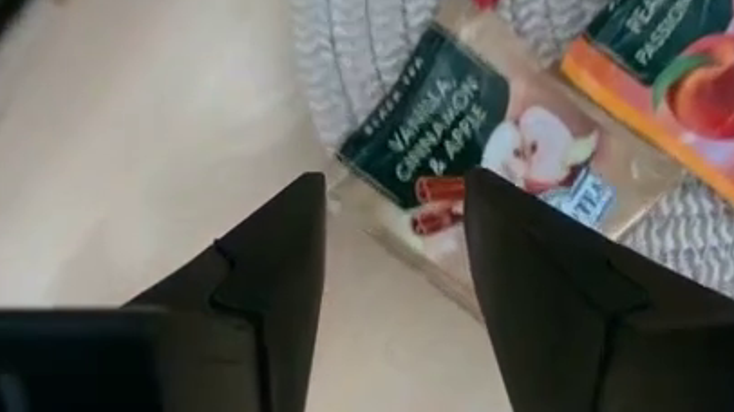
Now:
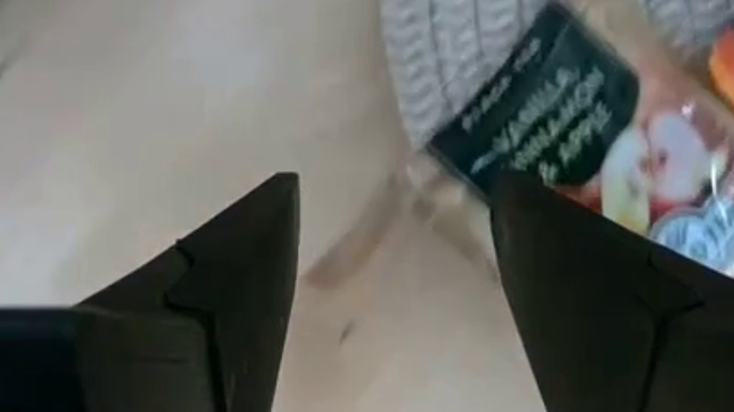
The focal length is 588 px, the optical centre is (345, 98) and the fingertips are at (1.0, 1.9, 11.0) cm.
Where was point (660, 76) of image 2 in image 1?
[526, 78]
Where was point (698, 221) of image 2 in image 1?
[570, 199]
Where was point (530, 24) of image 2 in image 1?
[415, 45]
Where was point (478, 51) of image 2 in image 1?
[375, 72]
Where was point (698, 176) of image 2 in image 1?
[566, 160]
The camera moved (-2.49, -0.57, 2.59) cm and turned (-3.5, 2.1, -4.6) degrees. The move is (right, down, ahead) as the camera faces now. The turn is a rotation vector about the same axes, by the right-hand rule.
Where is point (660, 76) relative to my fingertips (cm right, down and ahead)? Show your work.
Same point in image 1: (526, 78)
Lens distortion: small
Corrected for the turn = (526, 78) rotated by (3.5, -2.1, 4.6) degrees = (506, 56)
Parallax in x = 506 - 660 = -154 px
Pixels from centre = 506 - 345 = 161 px
Depth = (focal length * move right - pixels from centre * move ahead) / parallax = (588 * (-2.49) - 161 * 2.59) / (-154) = (-1464.12 - 416.99) / (-154) = -1881.11 / (-154) = 12.2 cm
Right of the camera = (x - centre x) * depth / focal length = (660 - 345) * 12.2 / 588 = 6.5 cm
Down from the camera = (y - centre y) * depth / focal length = (76 - 98) * 12.2 / 588 = -0.5 cm
Offset = (right, down, depth) - fingertips = (6.5, -0.5, 12.2) - (1.0, 1.9, 11.0) = (5.5, -2.4, 1.2) cm
Would the fingertips close on that exact spot? no
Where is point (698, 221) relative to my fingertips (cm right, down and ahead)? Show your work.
Same point in image 1: (570, 199)
Lens distortion: small
Corrected for the turn = (570, 199) rotated by (3.5, -2.1, 4.6) degrees = (537, 178)
Parallax in x = 537 - 698 = -161 px
Pixels from centre = 537 - 345 = 192 px
Depth = (focal length * move right - pixels from centre * move ahead) / parallax = (588 * (-2.49) - 192 * 2.59) / (-161) = (-1464.12 - 497.28) / (-161) = -1961.4 / (-161) = 12.2 cm
Right of the camera = (x - centre x) * depth / focal length = (698 - 345) * 12.2 / 588 = 7.3 cm
Down from the camera = (y - centre y) * depth / focal length = (221 - 98) * 12.2 / 588 = 2.6 cm
Offset = (right, down, depth) - fingertips = (7.3, 2.6, 12.2) - (1.0, 1.9, 11.0) = (6.3, 0.7, 1.2) cm
Would the fingertips close on that exact spot? no
